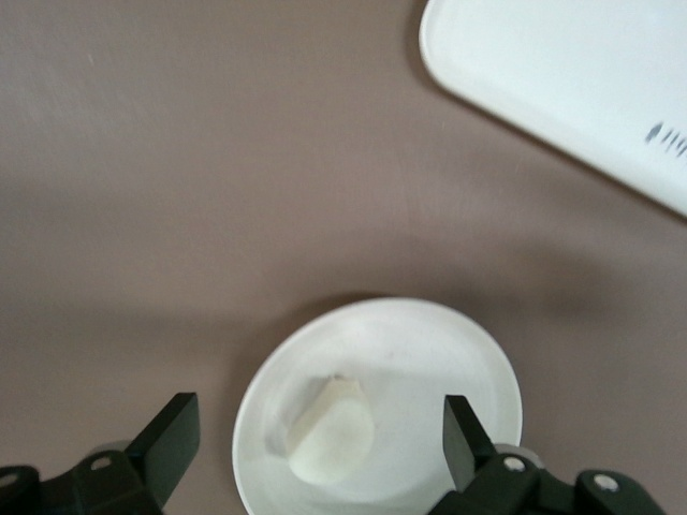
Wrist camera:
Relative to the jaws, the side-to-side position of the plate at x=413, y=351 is two inches right.
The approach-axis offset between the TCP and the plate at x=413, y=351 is five inches.
